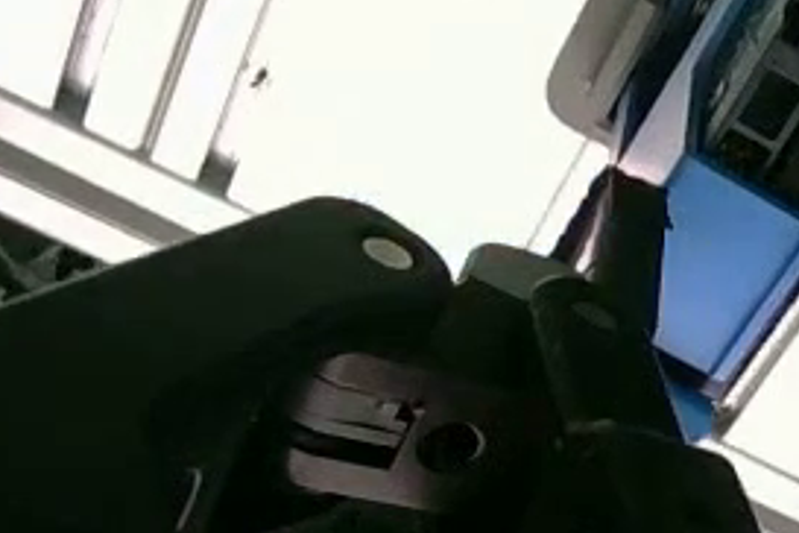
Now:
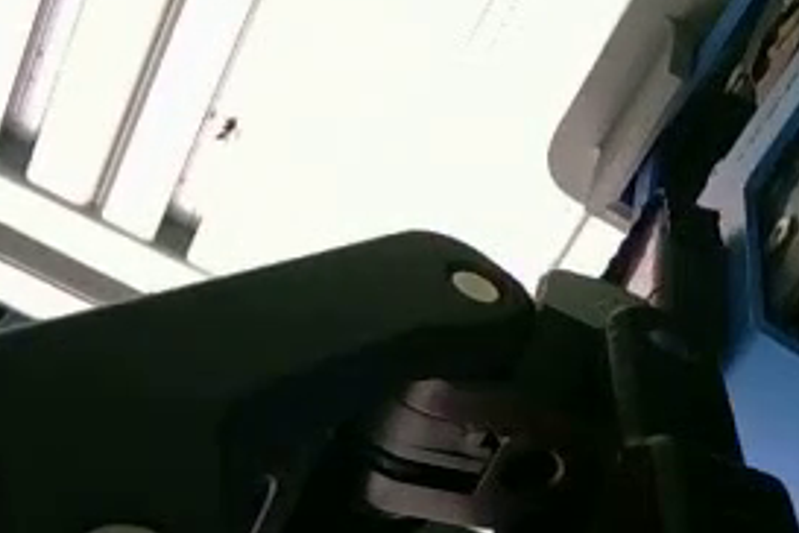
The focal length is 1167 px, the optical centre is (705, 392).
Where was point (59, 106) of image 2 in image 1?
[110, 62]
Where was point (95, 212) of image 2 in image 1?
[145, 157]
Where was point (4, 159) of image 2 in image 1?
[63, 111]
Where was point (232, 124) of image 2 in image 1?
[264, 73]
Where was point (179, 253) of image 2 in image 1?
[220, 192]
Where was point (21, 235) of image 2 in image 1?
[82, 180]
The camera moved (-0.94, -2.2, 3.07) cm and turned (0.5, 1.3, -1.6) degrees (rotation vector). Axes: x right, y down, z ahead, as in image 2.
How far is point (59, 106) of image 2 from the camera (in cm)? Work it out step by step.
Match in image 1: (110, 62)
Lens distortion: too large to triangulate
Depth by eye ≈ 26.7 cm
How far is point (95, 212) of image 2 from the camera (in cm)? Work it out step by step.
Match in image 1: (145, 157)
Lens distortion: small
Corrected for the turn = (145, 157) rotated by (-0.5, -1.3, 1.6) degrees = (120, 149)
Parallax in y = 149 - 212 = -63 px
Pixels from centre = 149 - 392 = -243 px
Depth = (focal length × move down - pixels from centre × move ahead) / parallax = (1167 × (-2.2) - (-243) × 3.07) / (-63) = (-2567.4 - (-746.01)) / (-63) = -1821.39 / (-63) = 28.9 cm
